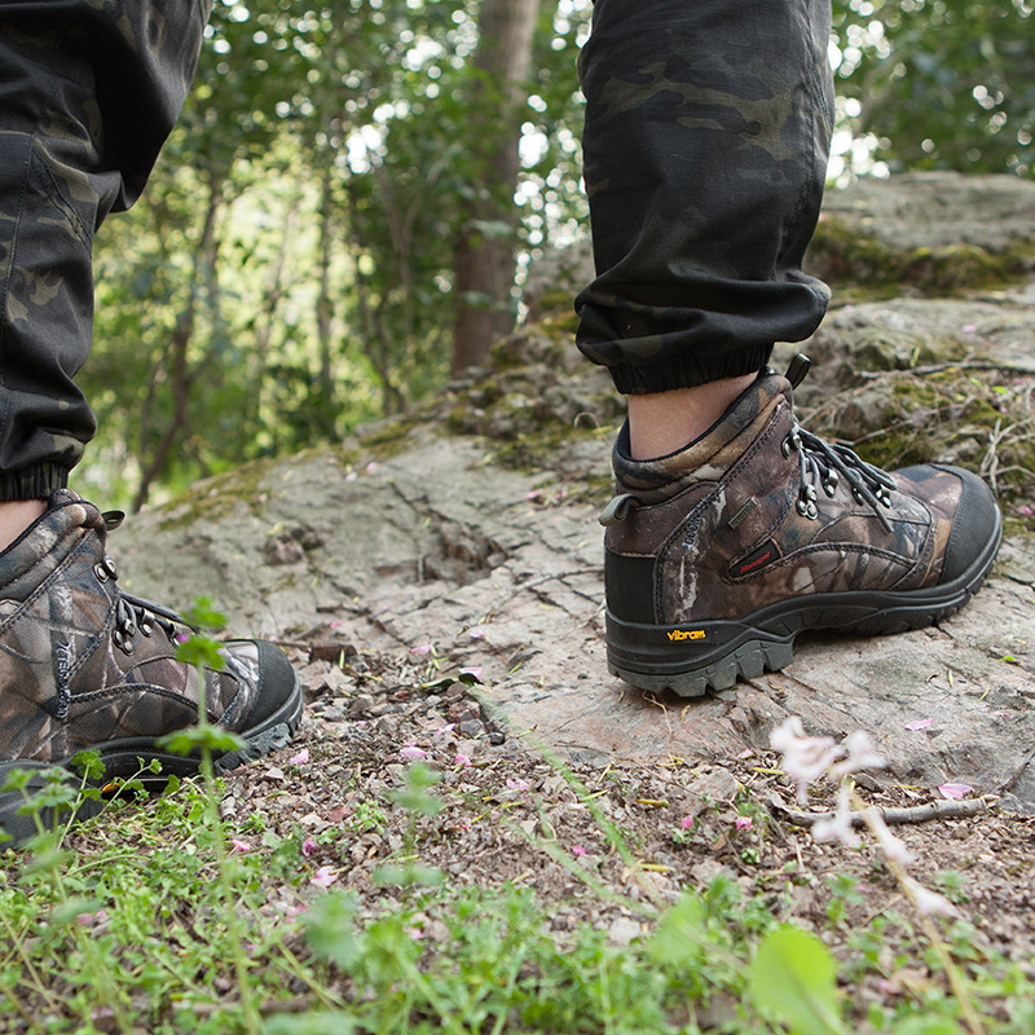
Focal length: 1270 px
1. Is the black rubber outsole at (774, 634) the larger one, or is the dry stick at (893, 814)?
The black rubber outsole, in real size.
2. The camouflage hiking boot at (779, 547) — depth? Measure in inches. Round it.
Close to 38 in.
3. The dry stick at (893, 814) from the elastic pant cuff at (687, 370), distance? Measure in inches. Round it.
Approximately 13 in.
